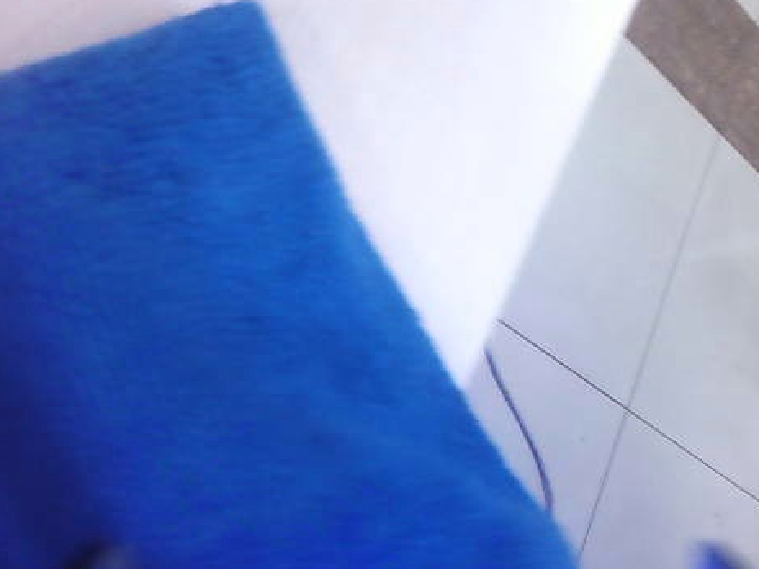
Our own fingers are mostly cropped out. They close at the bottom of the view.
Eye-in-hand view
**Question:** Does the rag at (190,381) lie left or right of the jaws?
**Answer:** left

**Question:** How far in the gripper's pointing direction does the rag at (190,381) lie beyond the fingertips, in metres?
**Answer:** approximately 0.048 m

